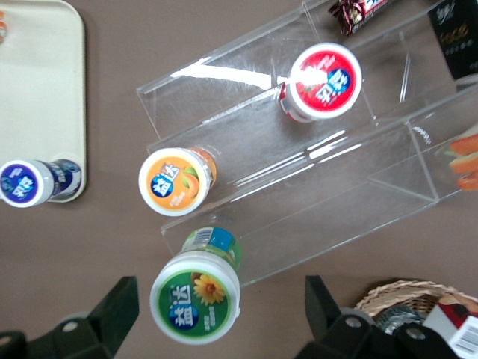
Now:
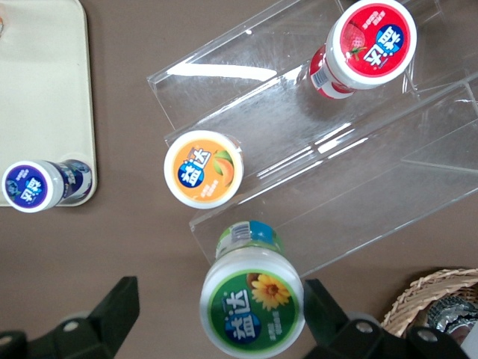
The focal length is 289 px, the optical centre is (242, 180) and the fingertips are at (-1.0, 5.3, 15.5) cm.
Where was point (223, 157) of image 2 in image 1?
[190, 173]
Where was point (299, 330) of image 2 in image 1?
[229, 324]
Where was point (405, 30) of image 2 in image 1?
[352, 74]
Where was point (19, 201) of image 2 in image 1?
[11, 196]
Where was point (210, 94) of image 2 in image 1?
[193, 108]
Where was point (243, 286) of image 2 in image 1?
[187, 282]
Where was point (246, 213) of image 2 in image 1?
[214, 220]
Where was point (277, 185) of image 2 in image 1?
[241, 197]
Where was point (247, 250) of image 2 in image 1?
[195, 253]
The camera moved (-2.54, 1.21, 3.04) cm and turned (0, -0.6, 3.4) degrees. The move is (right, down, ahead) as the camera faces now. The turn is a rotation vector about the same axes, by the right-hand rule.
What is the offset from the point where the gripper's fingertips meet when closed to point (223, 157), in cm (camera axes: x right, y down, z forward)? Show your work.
In image 1: (190, 173)
Lens distortion: small
With the camera's turn undone = (190, 173) rotated by (0, 0.6, -3.4) degrees = (193, 176)
Shift in x = 193 - 223 = -30 px
Pixels from centre = 193 - 242 = -49 px
Depth = (focal length * move right - pixels from centre * move ahead) / shift = (289 * (-2.54) - (-49) * 3.04) / (-30) = (-734.06 - (-148.96)) / (-30) = -585.1 / (-30) = 19.5 cm
Right of the camera = (x - centre x) * depth / focal length = (223 - 242) * 19.5 / 289 = -1.3 cm
Down from the camera = (y - centre y) * depth / focal length = (157 - 180) * 19.5 / 289 = -1.6 cm
Offset = (right, down, depth) - fingertips = (-1.3, -1.6, 19.5) - (-1.0, 5.3, 15.5) = (-0.3, -6.9, 4.0) cm
Would the fingertips close on that exact spot? no
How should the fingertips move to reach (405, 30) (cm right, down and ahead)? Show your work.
In image 1: (352, 74)
Lens distortion: small
With the camera's turn undone = (352, 74) rotated by (0, 0.6, -3.4) degrees = (349, 67)
Shift in x = 349 - 405 = -56 px
Pixels from centre = 349 - 242 = 107 px
Depth = (focal length * move right - pixels from centre * move ahead) / shift = (289 * (-2.54) - 107 * 3.04) / (-56) = (-734.06 - 325.28) / (-56) = -1059.34 / (-56) = 18.9 cm
Right of the camera ~ 10.9 cm
Down from the camera ~ -9.9 cm
Offset = (right, down, depth) - fingertips = (10.9, -9.9, 18.9) - (-1.0, 5.3, 15.5) = (11.9, -15.2, 3.4) cm
Would the fingertips close on that exact spot? no
